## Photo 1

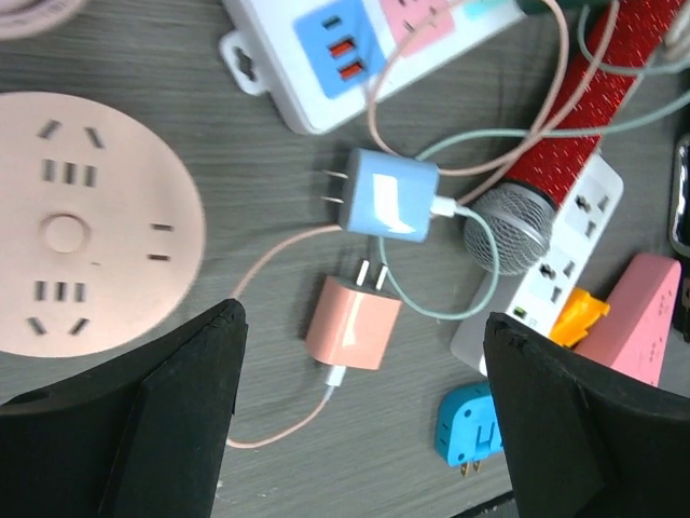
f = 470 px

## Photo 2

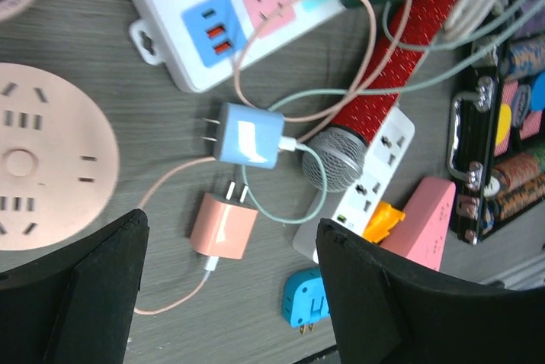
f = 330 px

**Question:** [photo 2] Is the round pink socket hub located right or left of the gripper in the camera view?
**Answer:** left

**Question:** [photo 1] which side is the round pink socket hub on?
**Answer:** left

